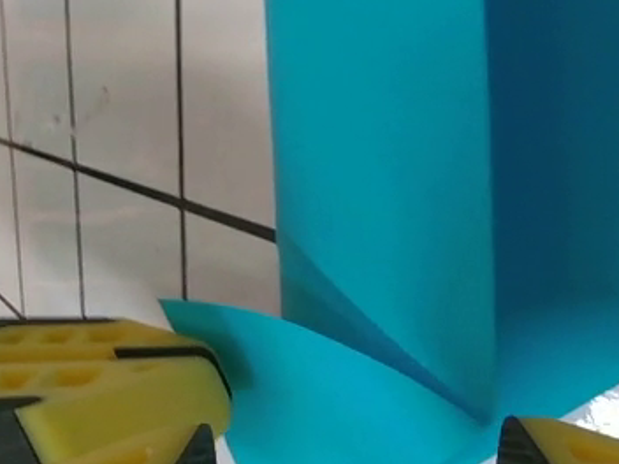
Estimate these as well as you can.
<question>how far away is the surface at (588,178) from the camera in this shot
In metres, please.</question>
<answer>0.100 metres.</answer>
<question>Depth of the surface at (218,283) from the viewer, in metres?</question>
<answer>I'd say 0.214 metres.</answer>
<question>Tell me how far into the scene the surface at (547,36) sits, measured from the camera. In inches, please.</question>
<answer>Roughly 3.7 inches.</answer>
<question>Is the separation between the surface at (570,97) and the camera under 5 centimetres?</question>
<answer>Nope</answer>
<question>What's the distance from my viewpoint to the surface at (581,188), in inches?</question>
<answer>It's 3.9 inches away.</answer>
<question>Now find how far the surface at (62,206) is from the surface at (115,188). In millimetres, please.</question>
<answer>Approximately 66 millimetres.</answer>
